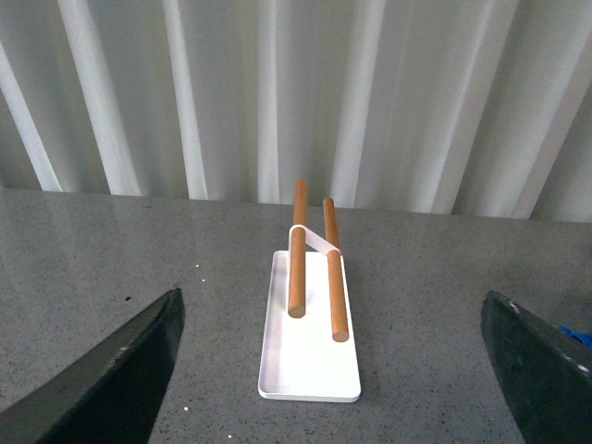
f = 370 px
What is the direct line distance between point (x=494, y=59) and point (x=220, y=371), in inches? 23.2 in
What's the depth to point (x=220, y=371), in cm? 39.9 cm
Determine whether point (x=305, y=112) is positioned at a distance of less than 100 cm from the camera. yes
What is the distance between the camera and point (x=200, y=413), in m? 0.359 m
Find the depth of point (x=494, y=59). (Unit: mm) 560 mm
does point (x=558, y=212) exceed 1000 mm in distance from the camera no
